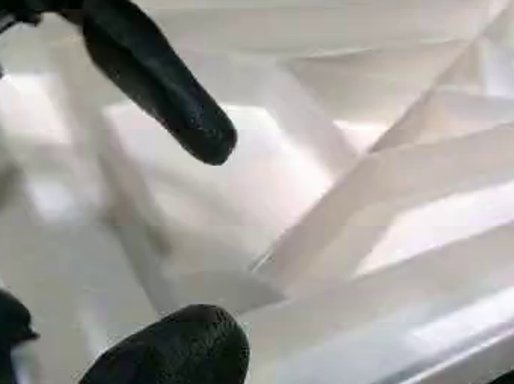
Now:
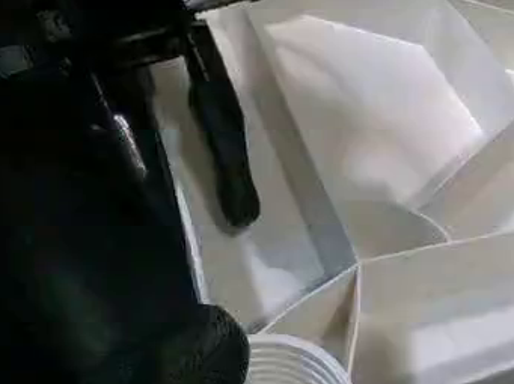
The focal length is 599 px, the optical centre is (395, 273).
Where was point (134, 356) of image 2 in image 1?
on the gripper
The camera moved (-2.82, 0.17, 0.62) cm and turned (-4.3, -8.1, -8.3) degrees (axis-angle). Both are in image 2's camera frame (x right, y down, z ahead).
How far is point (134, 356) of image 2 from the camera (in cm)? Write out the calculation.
In image 1: it moves with the camera, so can't triangulate
Depth ≈ 7.7 cm
